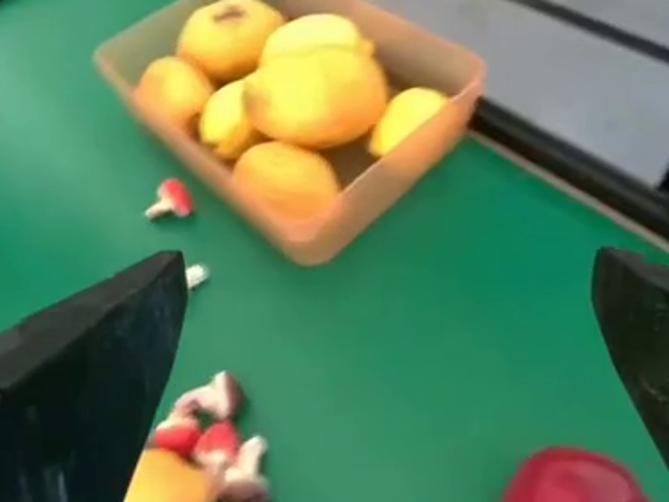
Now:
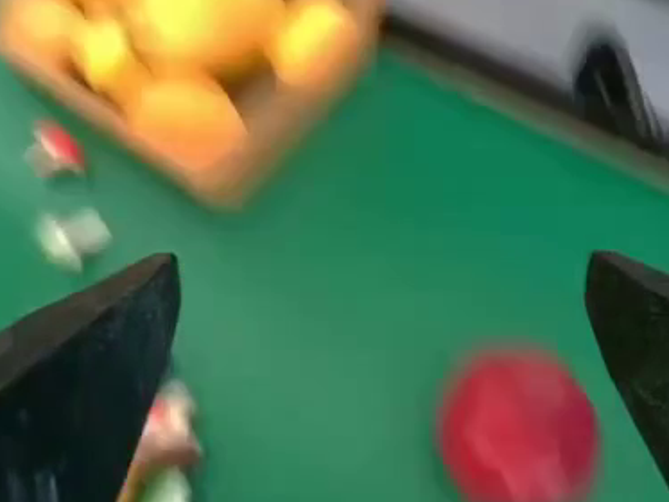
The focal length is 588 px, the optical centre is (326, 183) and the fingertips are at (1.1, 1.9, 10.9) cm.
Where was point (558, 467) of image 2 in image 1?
out of view
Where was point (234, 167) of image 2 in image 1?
[322, 226]
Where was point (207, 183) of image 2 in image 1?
[295, 238]
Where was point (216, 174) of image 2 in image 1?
[305, 231]
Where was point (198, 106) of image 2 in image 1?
[299, 169]
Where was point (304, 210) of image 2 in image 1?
[383, 276]
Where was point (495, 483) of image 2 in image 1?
out of view
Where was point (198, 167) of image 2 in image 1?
[289, 222]
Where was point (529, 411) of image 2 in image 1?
out of view
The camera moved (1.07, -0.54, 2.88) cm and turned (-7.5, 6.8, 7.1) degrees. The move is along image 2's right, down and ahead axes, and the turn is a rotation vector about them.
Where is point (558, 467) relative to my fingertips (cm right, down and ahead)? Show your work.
Match in image 1: out of view, so can't triangulate
Estimated depth ≈ 23.5 cm
Right of the camera = (x − centre x) × depth / focal length = (558 − 326) × 23.5 / 588 = 9.3 cm
Down from the camera = (y − centre y) × depth / focal length = (467 − 183) × 23.5 / 588 = 11.4 cm
From the fingertips = (right, down, depth) − fingertips = (9.3, 11.4, 23.5) − (1.1, 1.9, 10.9) = (8.2, 9.5, 12.6) cm
Between the fingers? no
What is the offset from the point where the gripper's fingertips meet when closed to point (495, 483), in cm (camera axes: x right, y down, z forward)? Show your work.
Match in image 1: out of view, so can't triangulate
Estimated depth ≈ 24.3 cm
Right of the camera ≈ 7.1 cm
Down from the camera ≈ 12.5 cm
From the fingertips = (right, down, depth) − fingertips = (7.1, 12.5, 24.3) − (1.1, 1.9, 10.9) = (6.0, 10.6, 13.4) cm
Between the fingers? no
